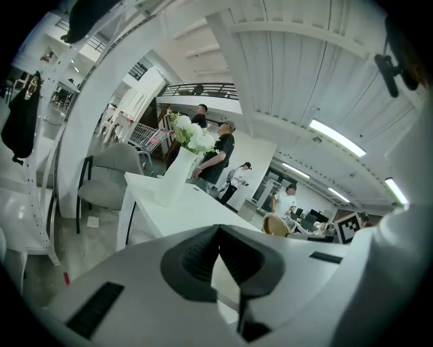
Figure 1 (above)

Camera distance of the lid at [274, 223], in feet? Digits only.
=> 1.0
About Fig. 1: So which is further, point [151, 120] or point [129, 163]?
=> point [151, 120]
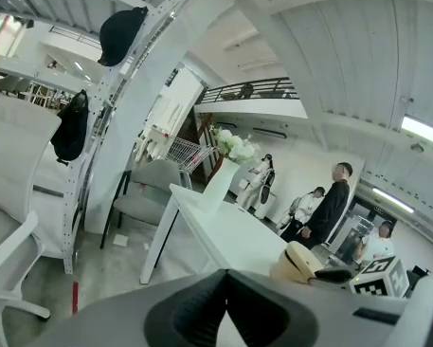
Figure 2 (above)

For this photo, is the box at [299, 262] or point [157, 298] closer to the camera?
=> point [157, 298]
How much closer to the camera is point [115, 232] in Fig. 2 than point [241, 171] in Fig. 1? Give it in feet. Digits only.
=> 7.3
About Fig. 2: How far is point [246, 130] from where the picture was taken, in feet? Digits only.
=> 16.0
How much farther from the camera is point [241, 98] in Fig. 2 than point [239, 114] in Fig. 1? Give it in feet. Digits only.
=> 6.8
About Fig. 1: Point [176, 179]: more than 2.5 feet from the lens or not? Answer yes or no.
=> No.
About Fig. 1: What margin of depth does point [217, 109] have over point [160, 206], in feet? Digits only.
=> 8.2
